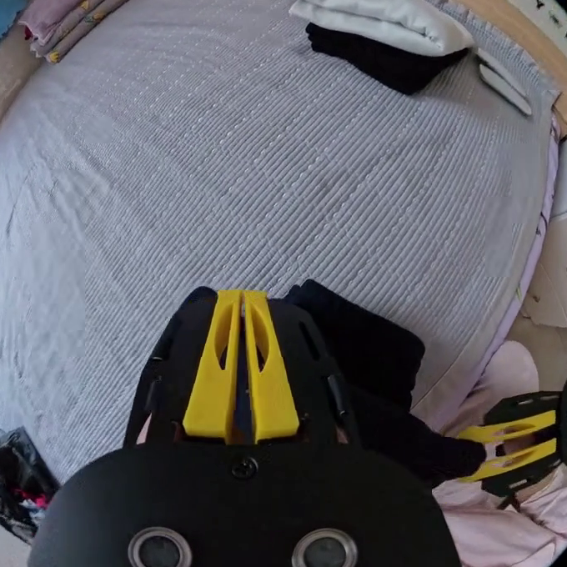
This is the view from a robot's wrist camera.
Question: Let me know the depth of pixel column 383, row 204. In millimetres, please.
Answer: Pixel column 383, row 204 lies at roughly 324 mm from the camera.

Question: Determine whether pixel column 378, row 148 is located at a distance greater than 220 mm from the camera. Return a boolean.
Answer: True

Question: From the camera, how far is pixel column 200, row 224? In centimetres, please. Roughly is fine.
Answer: The range from the camera to pixel column 200, row 224 is 36 cm.

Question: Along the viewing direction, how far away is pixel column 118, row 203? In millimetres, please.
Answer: The range from the camera to pixel column 118, row 203 is 373 mm.

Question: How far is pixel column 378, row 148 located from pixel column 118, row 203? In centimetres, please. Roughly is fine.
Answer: From pixel column 378, row 148 to pixel column 118, row 203 it is 49 cm.

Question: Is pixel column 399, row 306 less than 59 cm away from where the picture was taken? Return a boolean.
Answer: True

